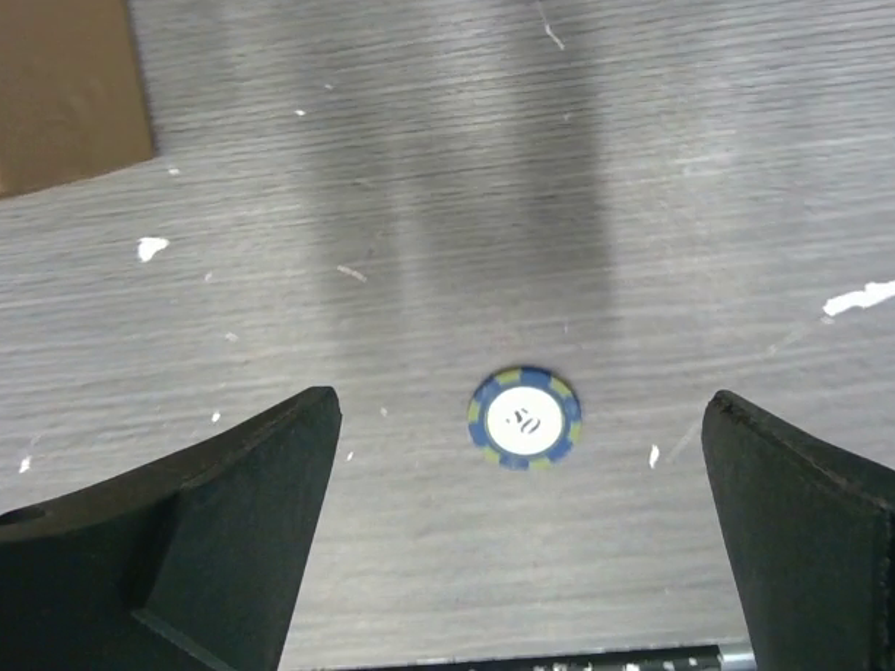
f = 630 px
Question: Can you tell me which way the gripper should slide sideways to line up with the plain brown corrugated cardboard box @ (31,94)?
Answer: left

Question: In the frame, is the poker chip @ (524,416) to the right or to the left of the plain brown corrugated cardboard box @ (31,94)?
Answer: right

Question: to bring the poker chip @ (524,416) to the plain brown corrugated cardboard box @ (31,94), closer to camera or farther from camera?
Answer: closer

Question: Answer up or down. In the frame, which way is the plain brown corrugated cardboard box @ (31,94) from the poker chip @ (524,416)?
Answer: up

